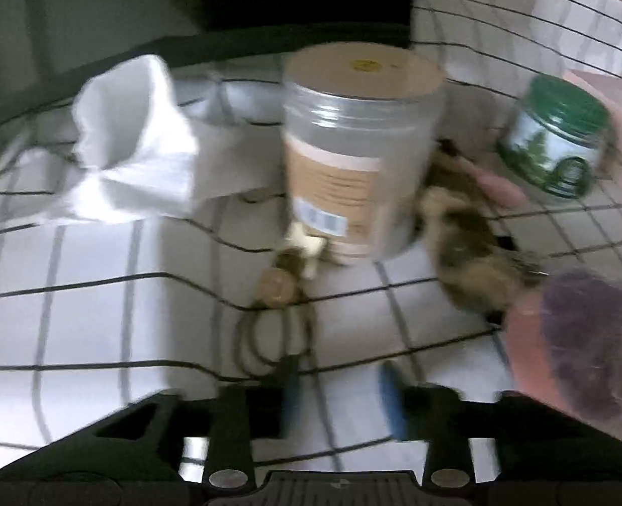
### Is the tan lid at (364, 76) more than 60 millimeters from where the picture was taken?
Yep.

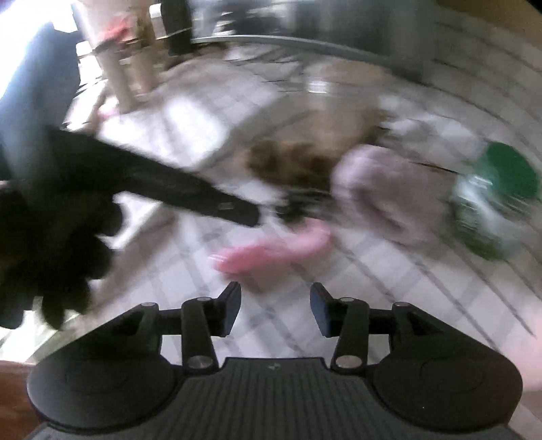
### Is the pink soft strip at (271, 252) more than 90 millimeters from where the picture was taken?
Yep.

